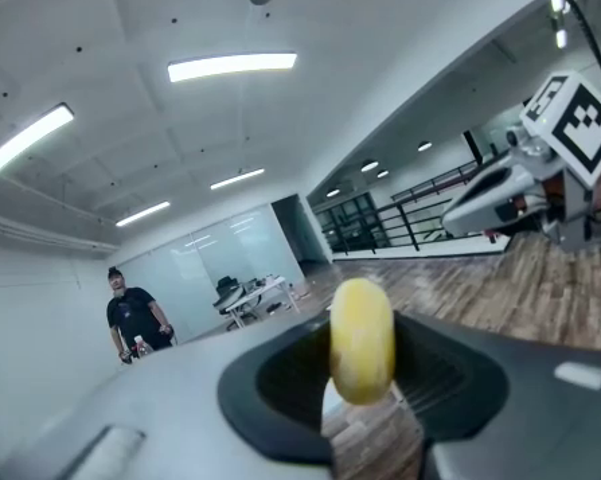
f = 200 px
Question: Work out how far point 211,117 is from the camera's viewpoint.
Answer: 129 in

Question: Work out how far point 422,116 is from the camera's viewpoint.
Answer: 187 in

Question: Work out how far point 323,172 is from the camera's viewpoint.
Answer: 172 in

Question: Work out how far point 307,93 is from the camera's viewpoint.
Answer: 128 in

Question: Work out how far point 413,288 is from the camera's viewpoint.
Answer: 83 in

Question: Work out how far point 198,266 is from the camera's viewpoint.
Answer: 198 in

